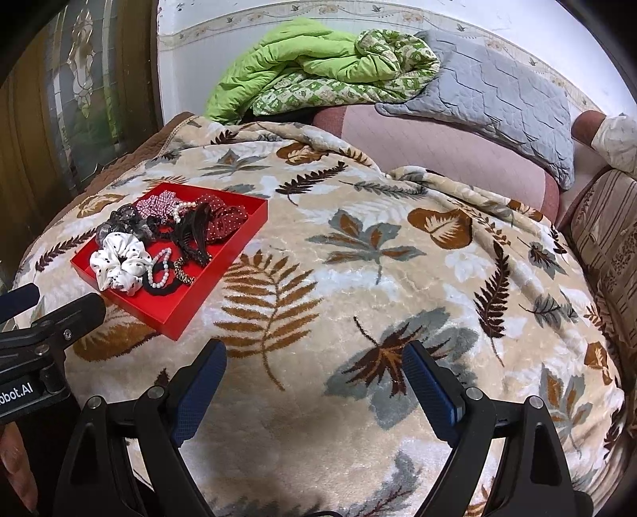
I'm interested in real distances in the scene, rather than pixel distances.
What distance is there between the spot at (x=173, y=278) and the spot at (x=360, y=304)?
225 mm
What is the distance between the camera and the spot at (x=173, y=278)?
262 mm
Tell me how far into the scene the spot at (x=360, y=304) sits, measured from the camera.
269 mm
the depth at the spot at (x=476, y=284)?
304 mm
As seen in the photo, which lies farther from the camera: the spot at (x=116, y=334) or the spot at (x=155, y=418)?
The spot at (x=116, y=334)
